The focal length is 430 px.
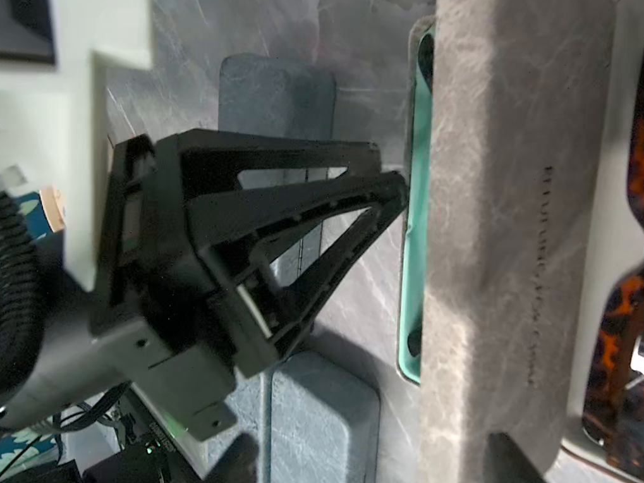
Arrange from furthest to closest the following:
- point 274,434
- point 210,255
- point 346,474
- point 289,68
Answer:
point 274,434 → point 346,474 → point 289,68 → point 210,255

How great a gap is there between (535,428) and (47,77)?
0.572 feet

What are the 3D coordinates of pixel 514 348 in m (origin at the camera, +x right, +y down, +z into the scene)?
(0.059, 0.030, 0.128)

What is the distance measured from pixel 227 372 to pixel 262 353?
0.015 metres

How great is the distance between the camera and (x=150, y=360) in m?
0.129

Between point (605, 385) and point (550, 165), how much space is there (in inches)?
3.27

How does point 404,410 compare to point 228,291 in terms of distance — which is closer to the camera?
point 228,291

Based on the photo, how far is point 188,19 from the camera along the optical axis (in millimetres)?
316

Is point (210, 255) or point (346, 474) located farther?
point (346, 474)

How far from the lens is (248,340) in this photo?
0.492ft

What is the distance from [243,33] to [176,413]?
0.731ft

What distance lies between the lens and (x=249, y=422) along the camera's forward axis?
28.8 cm

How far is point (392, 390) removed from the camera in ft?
0.800

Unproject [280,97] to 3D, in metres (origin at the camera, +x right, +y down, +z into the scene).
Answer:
(-0.020, -0.068, 0.212)

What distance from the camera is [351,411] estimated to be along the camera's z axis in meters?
0.237

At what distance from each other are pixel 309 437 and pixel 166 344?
14.7cm

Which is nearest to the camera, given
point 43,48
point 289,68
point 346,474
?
point 43,48

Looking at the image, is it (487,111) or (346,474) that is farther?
(346,474)

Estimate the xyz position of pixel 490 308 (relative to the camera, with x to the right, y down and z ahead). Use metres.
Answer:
(0.047, 0.017, 0.115)

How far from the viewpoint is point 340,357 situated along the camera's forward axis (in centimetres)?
26.7

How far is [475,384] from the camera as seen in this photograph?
11.7 centimetres

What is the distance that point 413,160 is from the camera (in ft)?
0.649

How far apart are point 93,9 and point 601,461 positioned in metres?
0.214
